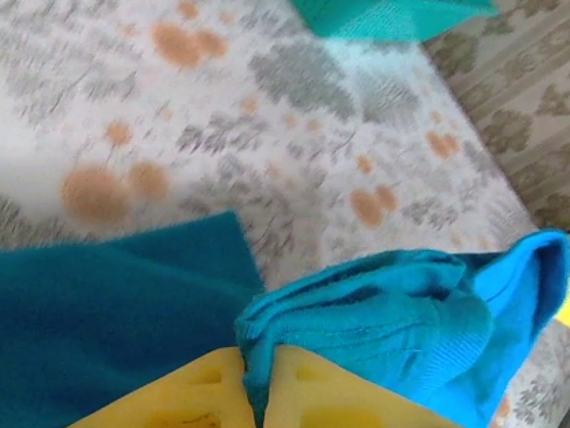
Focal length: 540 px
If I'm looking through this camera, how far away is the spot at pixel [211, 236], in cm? ~33.5 centimetres
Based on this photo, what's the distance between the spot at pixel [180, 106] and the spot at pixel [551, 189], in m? ~0.584 metres
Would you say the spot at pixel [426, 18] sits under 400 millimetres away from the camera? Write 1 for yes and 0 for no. 0
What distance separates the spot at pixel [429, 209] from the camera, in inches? ~22.4 inches
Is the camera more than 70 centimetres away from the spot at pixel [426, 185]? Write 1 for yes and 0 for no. 0
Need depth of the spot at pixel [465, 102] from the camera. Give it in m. ~0.802 metres
